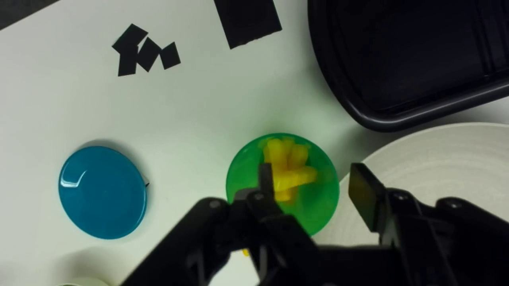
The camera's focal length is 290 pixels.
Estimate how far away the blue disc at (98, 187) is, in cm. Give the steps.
Actual size ≈ 10.0 cm
Endpoints: (71, 155), (134, 230)
Size in pixels = √((134 − 71)² + (230 − 155)²) = 98 px
Distance from the camera = focal length × actual size ÷ size in pixels = 290 × 10.0 ÷ 98 = 29.6 cm
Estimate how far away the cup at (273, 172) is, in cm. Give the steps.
Actual size ≈ 7.7 cm
Endpoints: (235, 156), (338, 200)
Size in pixels = √((338 − 235)² + (200 − 156)²) = 112 px
Distance from the camera = focal length × actual size ÷ size in pixels = 290 × 7.7 ÷ 112 = 19.9 cm
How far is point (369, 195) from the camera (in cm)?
13.8
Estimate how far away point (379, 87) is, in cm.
25.5
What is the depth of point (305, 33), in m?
0.26
